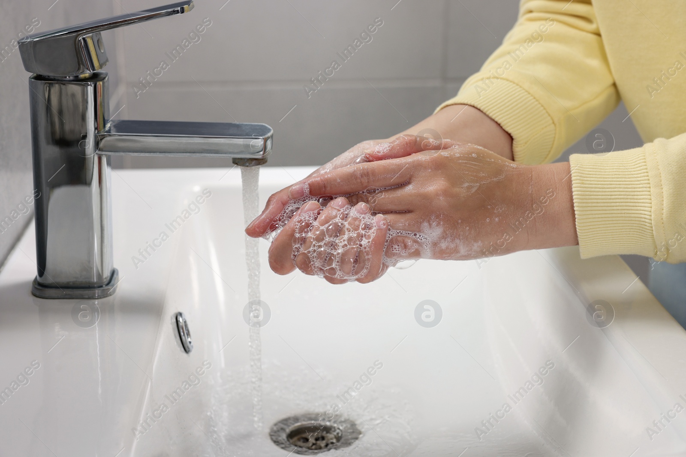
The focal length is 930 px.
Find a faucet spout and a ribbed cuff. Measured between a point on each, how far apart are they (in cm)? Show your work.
Faucet spout: pixel (186, 140), depth ≈ 53.4 cm
Ribbed cuff: pixel (512, 116), depth ≈ 67.7 cm
Offset in the image plane ≈ 21.5 cm
Depth offset = 67.7 - 53.4 = 14.3 cm
Total distance = √(offset in the image plane² + depth offset²) = √(21.5² + 14.3²) = 25.8 cm
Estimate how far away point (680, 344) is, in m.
0.537
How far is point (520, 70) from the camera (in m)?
0.696
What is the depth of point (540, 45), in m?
0.710
